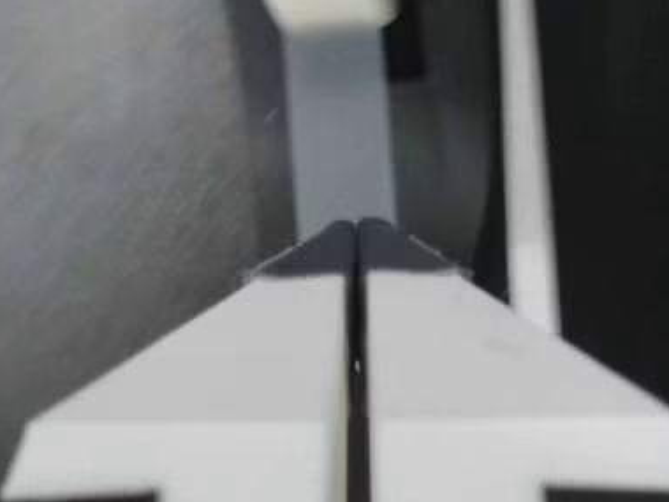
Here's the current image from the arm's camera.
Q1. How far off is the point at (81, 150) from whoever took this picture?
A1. 27.5 cm

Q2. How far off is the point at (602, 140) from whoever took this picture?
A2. 24.3 cm

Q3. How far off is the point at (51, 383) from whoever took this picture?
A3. 29.0 cm

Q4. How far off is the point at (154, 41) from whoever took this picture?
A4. 26.3 cm

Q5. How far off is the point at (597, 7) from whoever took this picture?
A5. 23.8 cm

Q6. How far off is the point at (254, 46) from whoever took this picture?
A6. 25.6 cm

